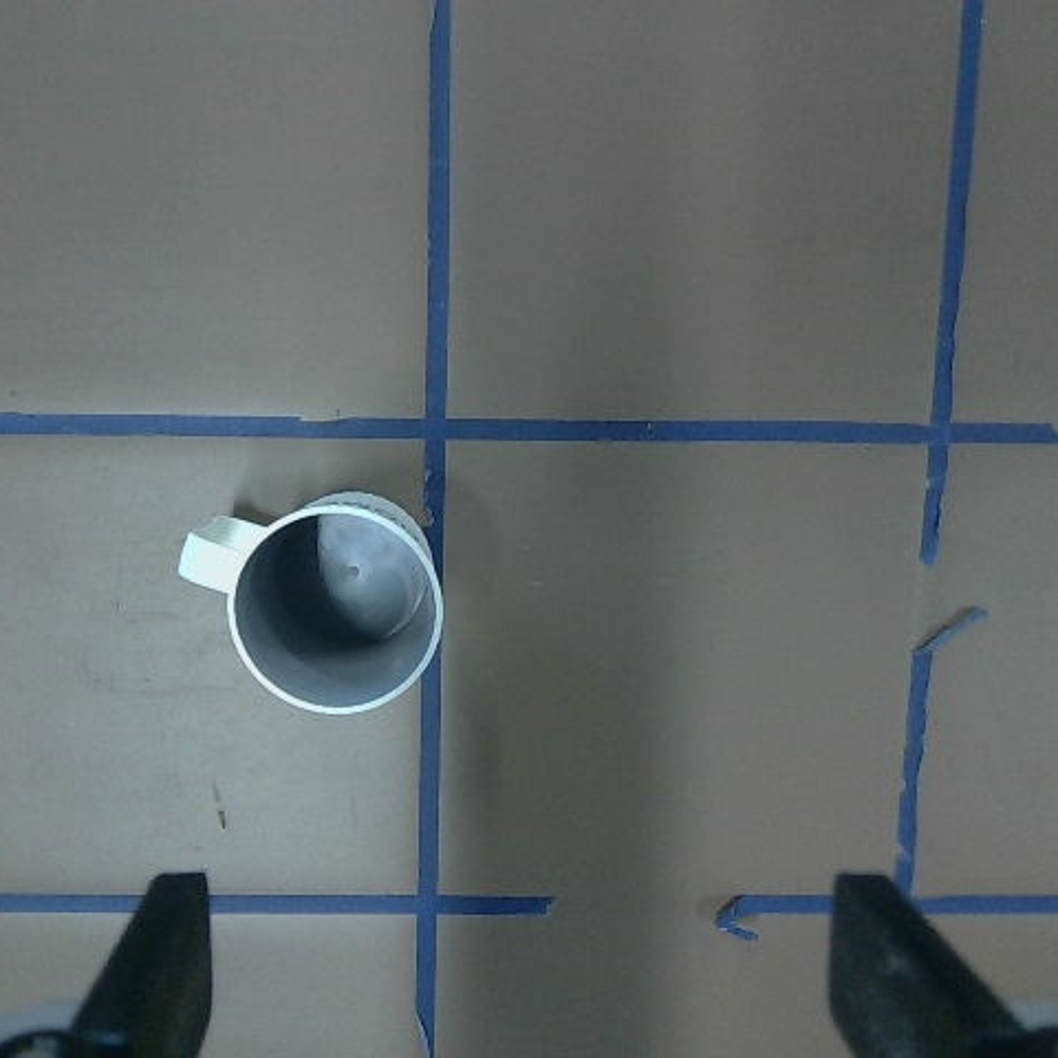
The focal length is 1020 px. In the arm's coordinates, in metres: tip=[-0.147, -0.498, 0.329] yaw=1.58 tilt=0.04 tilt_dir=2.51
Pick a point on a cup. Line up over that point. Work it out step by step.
Cup: at (331, 589)
Where the gripper would land: (450, 595)
Error right in the picture: about -0.057 m
Error up in the picture: about 0.005 m
Picture right, in the arm's axes = (cos(yaw), sin(yaw)) = (cos(1.58), sin(1.58)) = (-0.009, 1.000)
Picture up, in the arm's axes = (-sin(yaw), cos(yaw)) = (-1.000, -0.009)
Move = error right * picture right + error up * picture up = -0.057 * (-0.009, 1.000) + 0.005 * (-1.000, -0.009) = (-0.004, -0.057) m
Target = tip + move = (-0.147, -0.498) + (-0.004, -0.057) = (-0.151, -0.555) m
Length of the move = sqrt((-0.004)^2 + (-0.057)^2) = 0.057 m
Lined up to begin with (within 0.02 m)? 0.057 >= 0.02, so no
